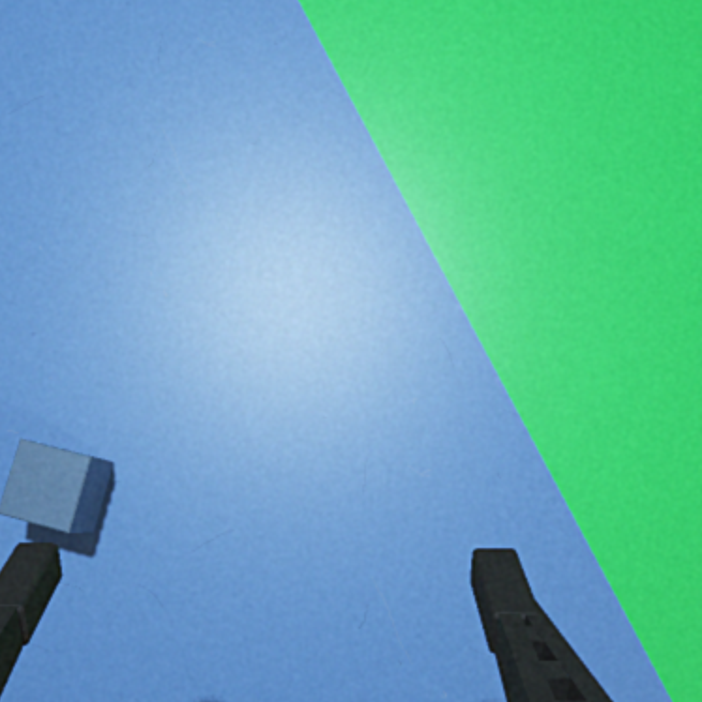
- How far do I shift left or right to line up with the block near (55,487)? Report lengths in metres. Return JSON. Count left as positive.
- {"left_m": 0.071}
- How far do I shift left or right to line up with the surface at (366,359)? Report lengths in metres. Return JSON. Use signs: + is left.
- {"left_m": -0.024}
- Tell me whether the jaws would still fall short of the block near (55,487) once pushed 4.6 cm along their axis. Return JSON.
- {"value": true}
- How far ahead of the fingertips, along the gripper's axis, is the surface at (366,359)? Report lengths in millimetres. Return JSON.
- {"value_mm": 136}
